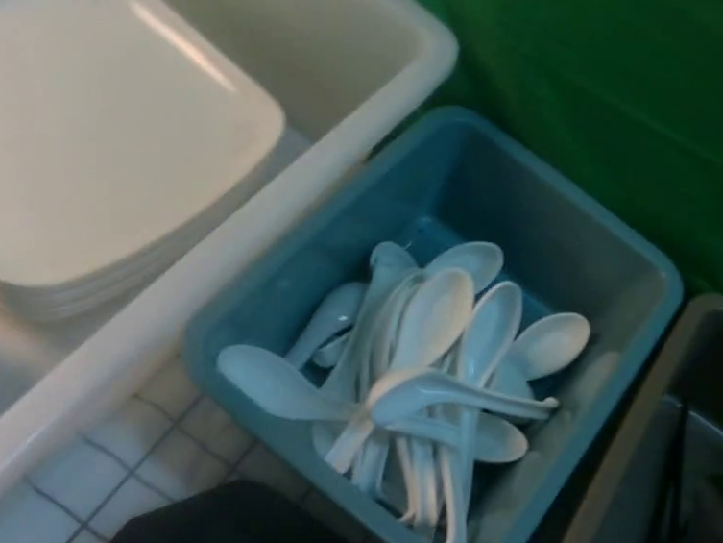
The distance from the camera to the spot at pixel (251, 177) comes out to 61.7cm.
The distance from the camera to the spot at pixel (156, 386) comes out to 57.6cm.
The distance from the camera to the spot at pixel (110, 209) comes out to 59.6cm.
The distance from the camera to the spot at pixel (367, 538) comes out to 53.8cm.
